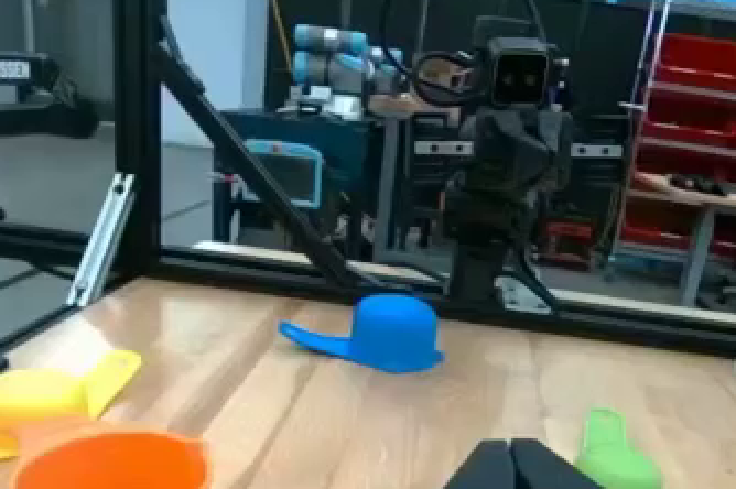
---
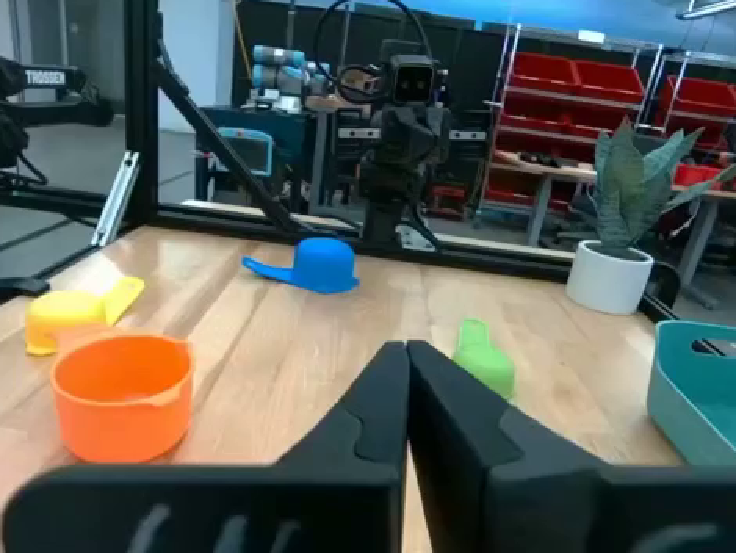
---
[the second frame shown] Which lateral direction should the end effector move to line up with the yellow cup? left
